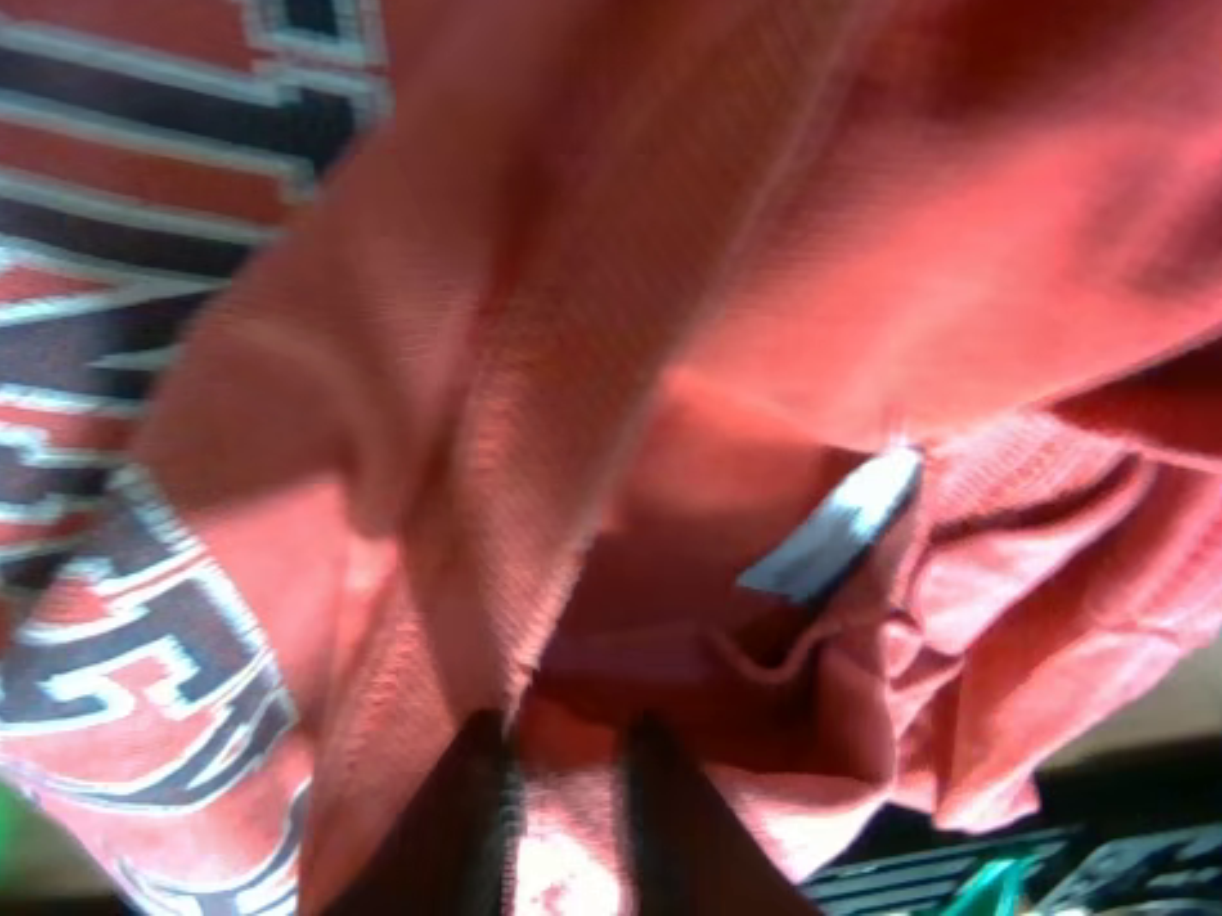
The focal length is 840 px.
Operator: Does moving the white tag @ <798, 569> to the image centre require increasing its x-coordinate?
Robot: No
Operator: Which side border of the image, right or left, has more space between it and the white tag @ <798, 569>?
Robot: Left
